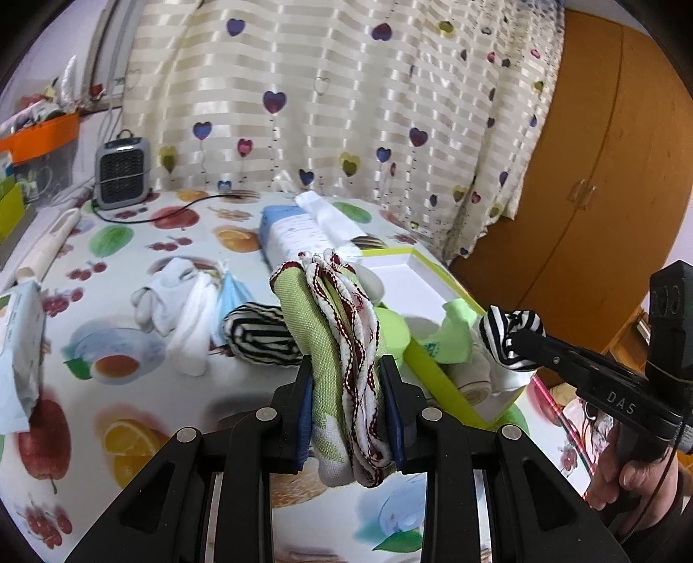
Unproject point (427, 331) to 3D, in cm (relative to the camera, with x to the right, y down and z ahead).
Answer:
(10.6, 4.8, 33.2)

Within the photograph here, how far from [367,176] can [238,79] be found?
1.519 feet

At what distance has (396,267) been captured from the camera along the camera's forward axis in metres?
0.43

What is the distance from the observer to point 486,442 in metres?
0.07

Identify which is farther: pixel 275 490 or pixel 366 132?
pixel 366 132

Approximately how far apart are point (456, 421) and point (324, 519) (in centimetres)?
14.6

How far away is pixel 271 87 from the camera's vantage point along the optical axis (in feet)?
1.62

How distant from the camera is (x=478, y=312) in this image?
34.9 cm

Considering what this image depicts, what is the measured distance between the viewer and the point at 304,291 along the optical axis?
0.12 m

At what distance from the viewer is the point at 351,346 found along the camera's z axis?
0.10m

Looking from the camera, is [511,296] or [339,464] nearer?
[339,464]

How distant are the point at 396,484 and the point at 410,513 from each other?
0.096ft

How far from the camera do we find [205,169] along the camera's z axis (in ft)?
1.75

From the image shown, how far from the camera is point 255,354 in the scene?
0.683 ft

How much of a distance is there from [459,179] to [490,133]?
9.30 inches

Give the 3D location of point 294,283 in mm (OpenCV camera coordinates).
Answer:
(-24, -5, 124)

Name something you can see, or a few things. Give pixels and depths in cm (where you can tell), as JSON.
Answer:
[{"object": "tissue pack", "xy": [299, 230], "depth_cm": 29.9}, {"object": "small heater", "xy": [121, 173]}, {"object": "wipes pack", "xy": [20, 347]}, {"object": "blue mask", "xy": [232, 295], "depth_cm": 24.9}]
